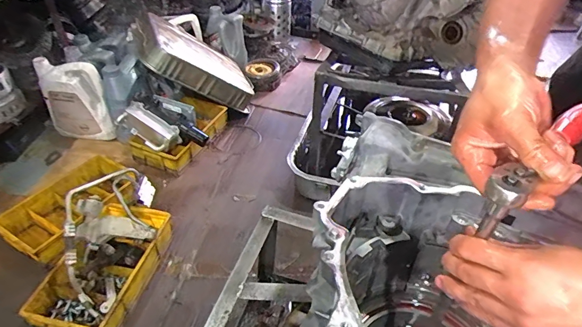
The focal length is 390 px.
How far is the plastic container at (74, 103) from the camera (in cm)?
148.9
